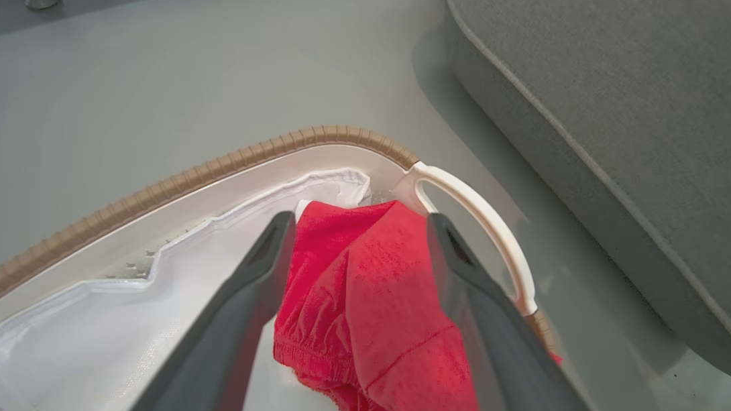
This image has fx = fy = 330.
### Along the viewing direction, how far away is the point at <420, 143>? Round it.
16 inches

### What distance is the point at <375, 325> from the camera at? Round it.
7 inches

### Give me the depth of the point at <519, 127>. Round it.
14 inches

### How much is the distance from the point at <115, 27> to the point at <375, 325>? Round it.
18 inches

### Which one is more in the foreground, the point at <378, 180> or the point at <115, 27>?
the point at <378, 180>

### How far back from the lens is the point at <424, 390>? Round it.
6 inches

